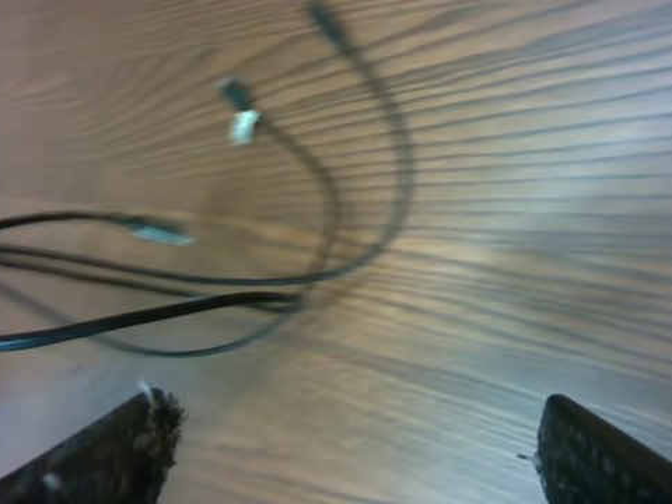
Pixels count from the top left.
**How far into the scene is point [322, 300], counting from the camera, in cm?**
29.2 centimetres

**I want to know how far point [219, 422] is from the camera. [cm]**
36.0 centimetres

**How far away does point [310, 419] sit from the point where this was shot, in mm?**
309 millimetres

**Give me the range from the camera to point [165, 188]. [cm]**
36.7 centimetres

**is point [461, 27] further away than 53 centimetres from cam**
no

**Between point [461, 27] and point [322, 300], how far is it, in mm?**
175 millimetres

